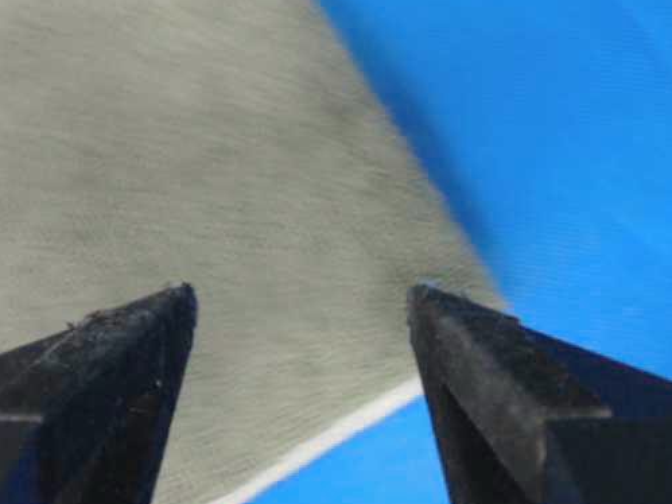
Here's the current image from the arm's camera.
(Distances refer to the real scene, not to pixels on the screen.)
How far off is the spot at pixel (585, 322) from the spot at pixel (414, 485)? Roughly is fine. ~6 cm
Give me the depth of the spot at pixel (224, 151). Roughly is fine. ~23 cm
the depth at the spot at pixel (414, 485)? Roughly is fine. ~23 cm
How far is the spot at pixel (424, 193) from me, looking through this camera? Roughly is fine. ~23 cm
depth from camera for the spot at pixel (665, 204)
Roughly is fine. ~24 cm
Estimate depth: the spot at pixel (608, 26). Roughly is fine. ~24 cm
